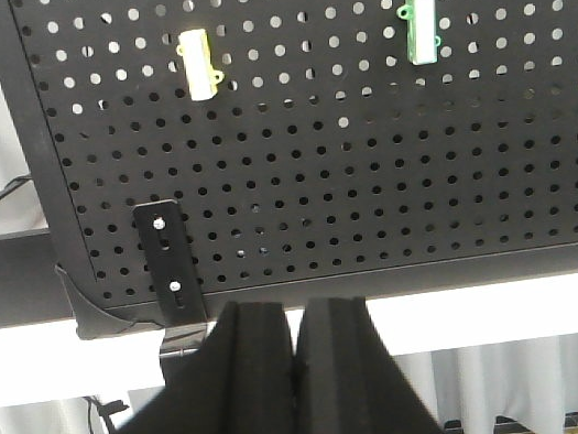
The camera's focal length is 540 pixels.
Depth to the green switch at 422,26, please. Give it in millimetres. 295 millimetres.
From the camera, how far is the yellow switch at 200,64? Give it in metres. 0.306 metres.
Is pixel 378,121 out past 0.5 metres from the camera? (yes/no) No.
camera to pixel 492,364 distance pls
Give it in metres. 1.206 metres.
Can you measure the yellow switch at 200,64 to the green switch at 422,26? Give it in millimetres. 125 millimetres.
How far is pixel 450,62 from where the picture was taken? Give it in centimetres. 31.9 centimetres.
